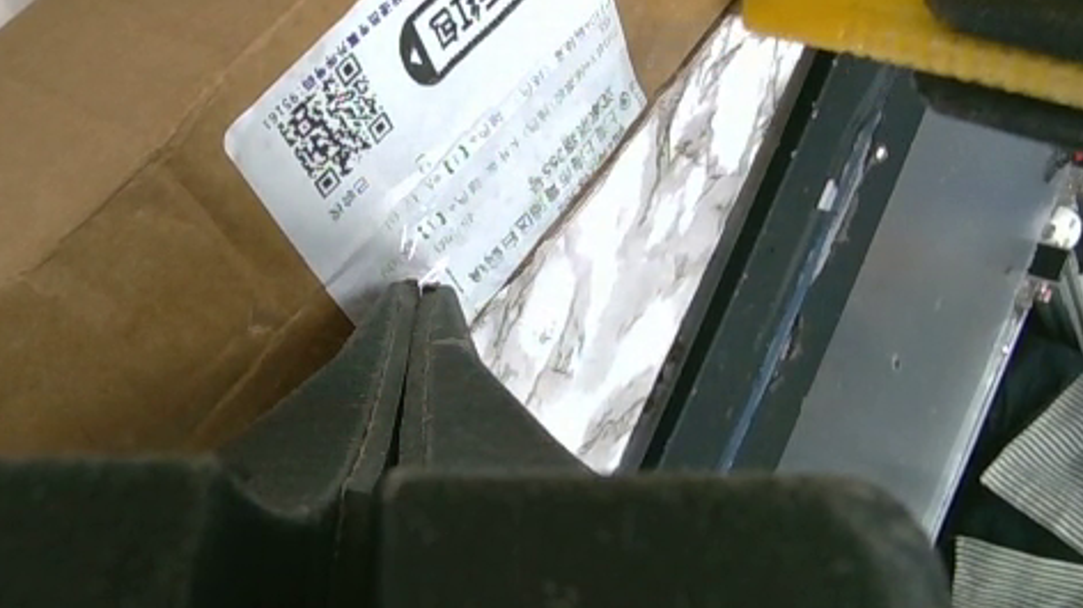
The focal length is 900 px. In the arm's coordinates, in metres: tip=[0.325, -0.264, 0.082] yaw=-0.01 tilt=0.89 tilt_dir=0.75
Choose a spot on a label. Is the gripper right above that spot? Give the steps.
Label: at (469, 67)
Spot straight below the gripper: (206, 201)
Error right in the image: about 0.011 m
Error up in the image: about 0.038 m
Image right, in the arm's axes = (cos(yaw), sin(yaw)) = (cos(-0.01), sin(-0.01)) = (1.000, -0.010)
Image up, in the arm's axes = (-sin(yaw), cos(yaw)) = (0.010, 1.000)
Move = error right * image right + error up * image up = 0.011 * (1.000, -0.010) + 0.038 * (0.010, 1.000) = (0.011, 0.038) m
New position = tip + move = (0.325, -0.264) + (0.011, 0.038) = (0.336, -0.226) m
Distance to move = sqrt(0.011^2 + 0.038^2) = 0.040 m
Lined up (within 0.02 m)? 0.040 >= 0.02, so no
